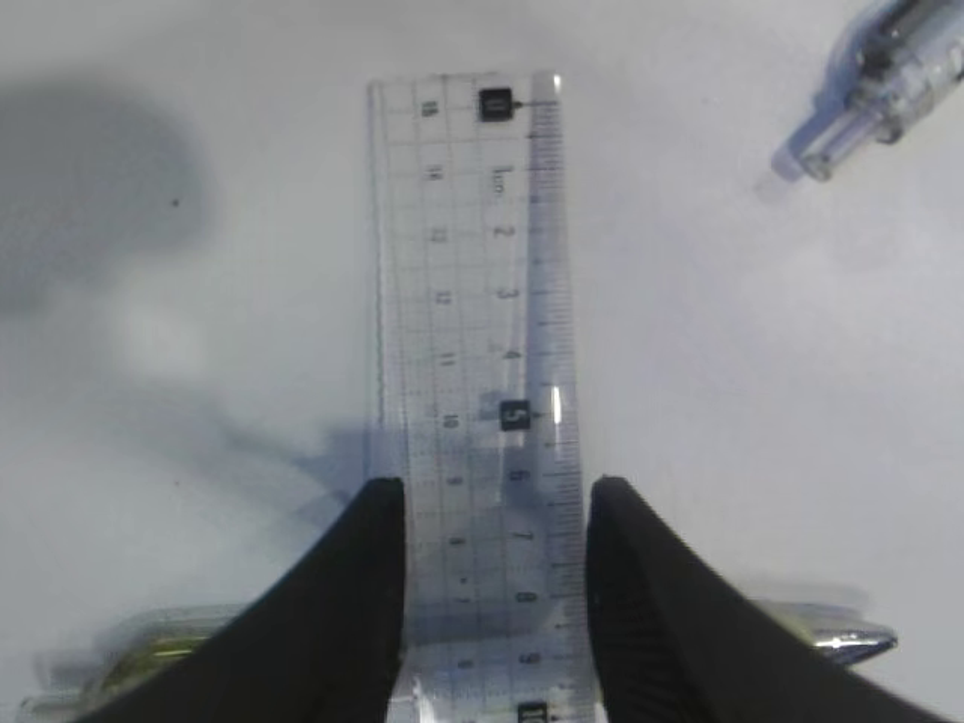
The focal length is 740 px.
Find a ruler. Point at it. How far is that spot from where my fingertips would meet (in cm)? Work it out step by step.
Where the fingertips would meet: at (496, 532), depth ≈ 12.0 cm
Ruler: at (479, 425), depth ≈ 12.3 cm
Ahead = object depth − fingertip depth = 12.3 − 12.0 = 0.3 cm
Right of the fingertips ≈ -0.3 cm
Down from the fingertips ≈ -1.7 cm
Total distance = √(ahead² + right² + down²) = √(0.3² + (-0.3)² + (-1.7)²) = 1.8 cm
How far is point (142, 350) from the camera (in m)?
0.12
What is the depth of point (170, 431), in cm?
12.2
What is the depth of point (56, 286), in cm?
11.8
